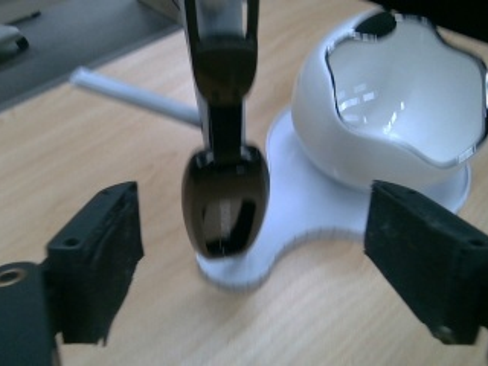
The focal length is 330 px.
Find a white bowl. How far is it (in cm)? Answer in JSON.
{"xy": [389, 105], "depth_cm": 28.4}
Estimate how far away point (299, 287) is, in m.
0.231
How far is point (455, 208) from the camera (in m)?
0.248
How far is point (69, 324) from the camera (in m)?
0.070
